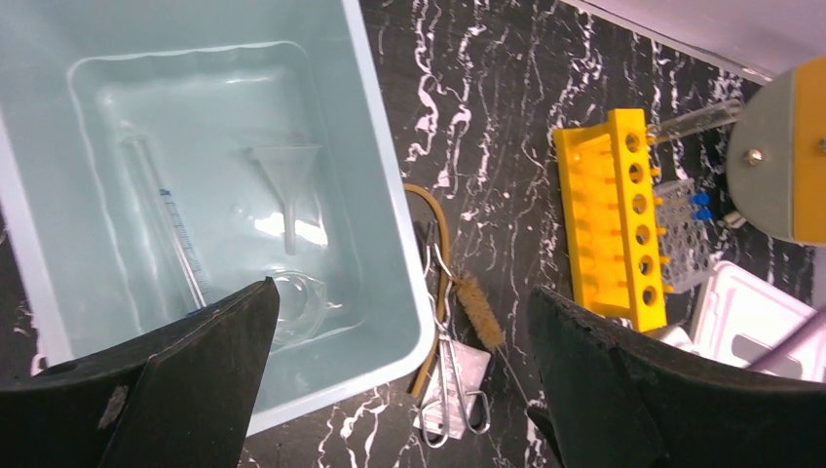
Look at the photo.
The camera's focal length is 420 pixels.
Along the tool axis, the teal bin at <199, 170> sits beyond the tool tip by 19.8 cm.
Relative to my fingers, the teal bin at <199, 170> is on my left.
